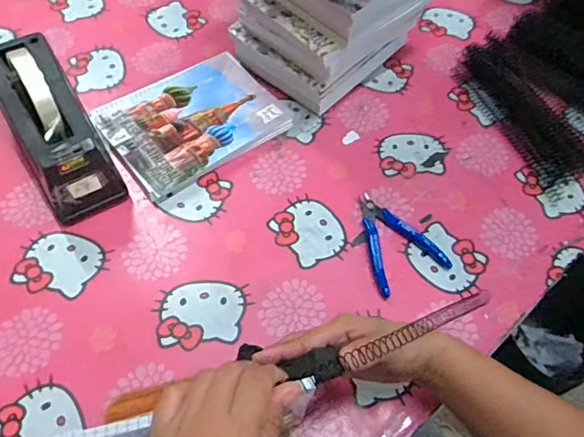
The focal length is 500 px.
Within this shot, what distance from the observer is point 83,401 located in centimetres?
44.9

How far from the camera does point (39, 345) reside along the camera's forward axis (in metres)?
0.471

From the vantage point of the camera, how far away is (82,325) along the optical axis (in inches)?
19.09

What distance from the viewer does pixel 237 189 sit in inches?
22.78

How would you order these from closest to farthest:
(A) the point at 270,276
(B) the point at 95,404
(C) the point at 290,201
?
(B) the point at 95,404
(A) the point at 270,276
(C) the point at 290,201

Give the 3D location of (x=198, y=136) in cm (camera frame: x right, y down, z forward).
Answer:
(-11.1, -9.9, 59.3)

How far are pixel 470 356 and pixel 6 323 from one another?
428 millimetres

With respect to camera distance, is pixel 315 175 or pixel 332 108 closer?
pixel 315 175

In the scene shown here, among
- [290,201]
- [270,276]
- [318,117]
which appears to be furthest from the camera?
[318,117]

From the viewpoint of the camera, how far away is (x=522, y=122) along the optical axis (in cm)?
64.8

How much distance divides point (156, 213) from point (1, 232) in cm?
16.3

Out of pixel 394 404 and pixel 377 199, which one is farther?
pixel 377 199

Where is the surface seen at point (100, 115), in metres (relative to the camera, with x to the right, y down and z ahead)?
(-0.231, -0.125, 0.601)

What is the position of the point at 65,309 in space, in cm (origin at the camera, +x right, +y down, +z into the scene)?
(-22.4, 9.0, 49.2)

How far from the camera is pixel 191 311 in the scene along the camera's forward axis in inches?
19.61

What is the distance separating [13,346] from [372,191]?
408 millimetres

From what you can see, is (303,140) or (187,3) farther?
(187,3)

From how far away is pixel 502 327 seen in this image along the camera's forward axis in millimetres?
510

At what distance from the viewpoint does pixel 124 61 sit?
68.5 cm

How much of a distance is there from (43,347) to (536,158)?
23.40 inches

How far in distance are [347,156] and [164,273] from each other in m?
0.260

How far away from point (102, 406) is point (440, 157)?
46.7 centimetres

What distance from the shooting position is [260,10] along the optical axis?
0.576m
